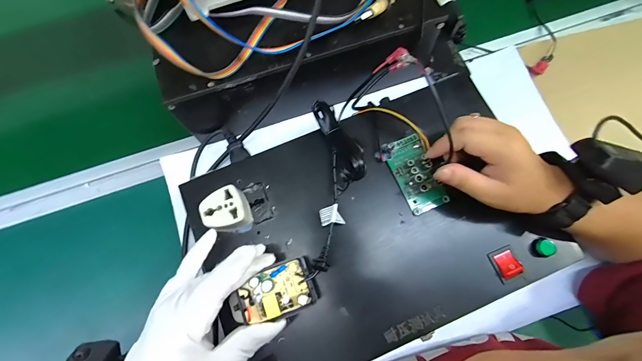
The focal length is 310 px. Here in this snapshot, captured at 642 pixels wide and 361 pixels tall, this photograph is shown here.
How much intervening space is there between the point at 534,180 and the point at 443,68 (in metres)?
0.23

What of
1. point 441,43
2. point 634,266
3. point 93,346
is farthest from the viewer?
point 441,43

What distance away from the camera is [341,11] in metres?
0.33

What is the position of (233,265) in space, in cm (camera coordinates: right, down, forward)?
(-6.2, 6.0, 21.8)

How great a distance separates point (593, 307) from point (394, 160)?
24.4 centimetres

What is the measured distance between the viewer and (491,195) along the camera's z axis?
26.3 cm

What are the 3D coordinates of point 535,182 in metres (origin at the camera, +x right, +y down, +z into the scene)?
(0.176, 0.002, 0.253)

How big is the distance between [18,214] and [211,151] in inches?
9.90

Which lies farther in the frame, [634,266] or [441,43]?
[441,43]

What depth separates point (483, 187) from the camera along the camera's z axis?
26.3 centimetres

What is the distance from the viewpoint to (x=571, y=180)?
0.27 meters

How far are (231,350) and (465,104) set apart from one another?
0.34 m

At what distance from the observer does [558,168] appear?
0.28m

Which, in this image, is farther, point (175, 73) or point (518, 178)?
point (175, 73)

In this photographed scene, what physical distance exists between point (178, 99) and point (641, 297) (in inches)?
18.26

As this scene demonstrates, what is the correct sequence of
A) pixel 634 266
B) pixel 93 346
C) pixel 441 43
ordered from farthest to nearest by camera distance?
pixel 441 43 > pixel 634 266 > pixel 93 346

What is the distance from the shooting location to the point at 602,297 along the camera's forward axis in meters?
0.30

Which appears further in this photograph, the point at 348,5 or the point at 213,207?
the point at 348,5

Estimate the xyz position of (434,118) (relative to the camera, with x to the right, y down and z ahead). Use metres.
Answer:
(0.131, -0.072, 0.359)

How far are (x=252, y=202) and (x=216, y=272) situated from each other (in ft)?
0.34

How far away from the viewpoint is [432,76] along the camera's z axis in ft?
1.36

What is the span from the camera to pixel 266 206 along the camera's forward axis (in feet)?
1.03

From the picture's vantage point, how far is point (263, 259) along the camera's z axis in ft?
0.80
